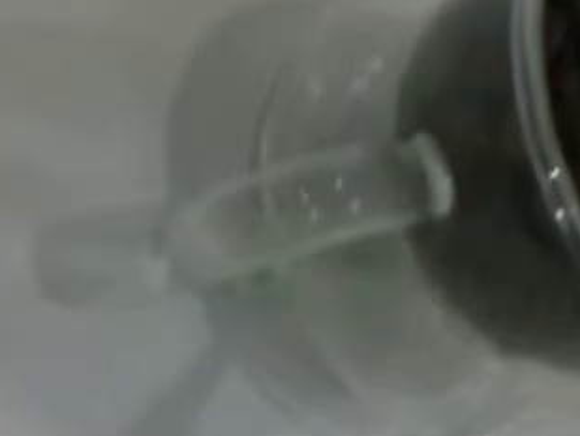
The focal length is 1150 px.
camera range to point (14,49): 20.8 cm
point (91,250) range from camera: 20.5 cm
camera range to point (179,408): 20.6 cm
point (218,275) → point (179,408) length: 2.8 cm
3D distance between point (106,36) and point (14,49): 1.9 cm
